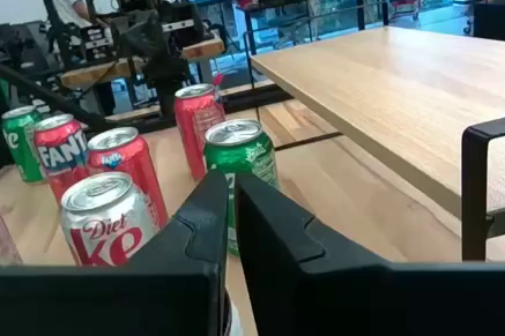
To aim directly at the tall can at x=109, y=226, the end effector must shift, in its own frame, down.
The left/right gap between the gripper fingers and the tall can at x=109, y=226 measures 8 cm to the left.
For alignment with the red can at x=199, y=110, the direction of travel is left.
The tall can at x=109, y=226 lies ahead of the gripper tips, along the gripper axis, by 13 cm.
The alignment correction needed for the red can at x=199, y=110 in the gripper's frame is 1 cm to the left and 10 cm down.
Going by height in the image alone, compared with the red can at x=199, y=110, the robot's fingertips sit lower.
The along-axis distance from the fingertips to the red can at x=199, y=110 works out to 36 cm.
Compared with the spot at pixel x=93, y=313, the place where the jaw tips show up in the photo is higher.
